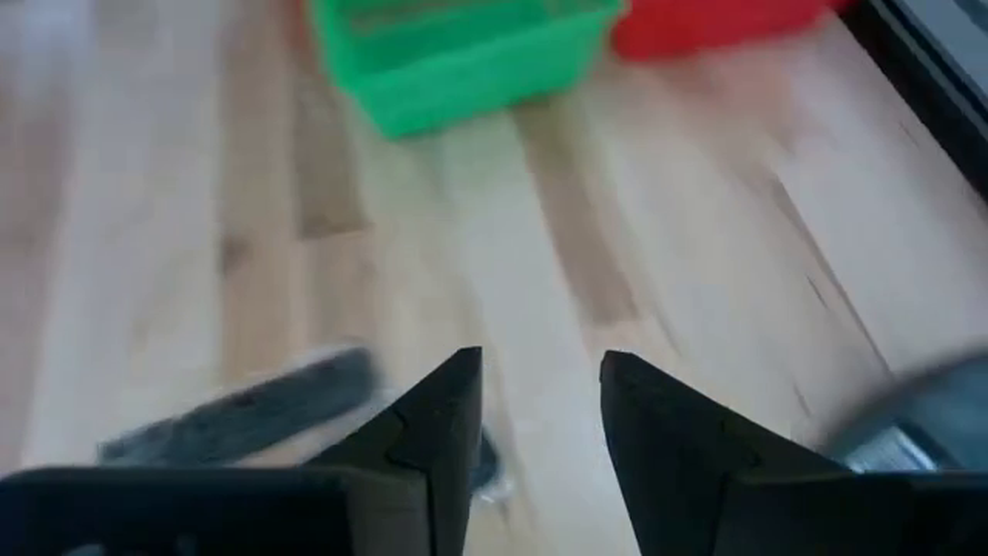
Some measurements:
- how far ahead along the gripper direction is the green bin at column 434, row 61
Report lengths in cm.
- roughly 17.9 cm
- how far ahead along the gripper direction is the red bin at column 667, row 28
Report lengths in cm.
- roughly 22.5 cm
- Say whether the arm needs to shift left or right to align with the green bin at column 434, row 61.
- left
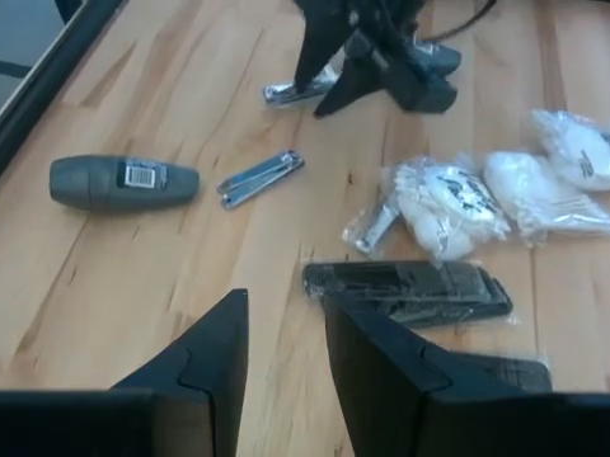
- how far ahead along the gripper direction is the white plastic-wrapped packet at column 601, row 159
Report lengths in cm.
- roughly 22.3 cm
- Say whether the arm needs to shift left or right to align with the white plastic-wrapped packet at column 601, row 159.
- right
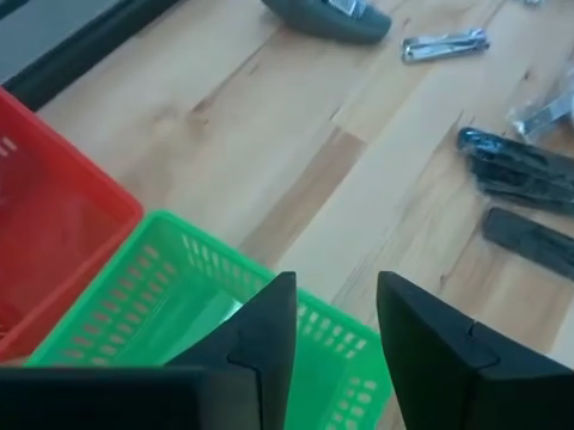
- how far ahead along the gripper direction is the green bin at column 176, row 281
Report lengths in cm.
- roughly 12.2 cm
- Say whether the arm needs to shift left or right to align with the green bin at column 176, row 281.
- left
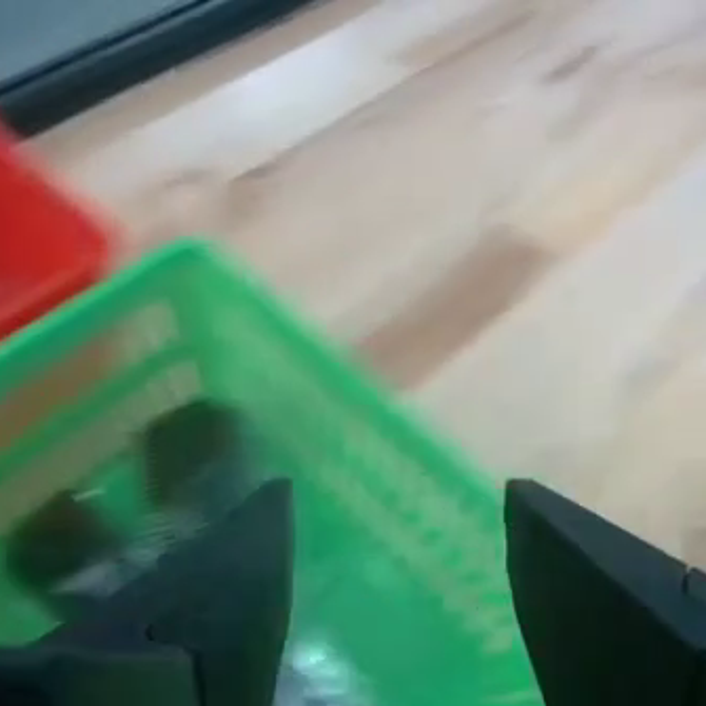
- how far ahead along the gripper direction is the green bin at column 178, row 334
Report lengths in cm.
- roughly 10.2 cm
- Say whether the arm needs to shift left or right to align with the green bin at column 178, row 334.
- left
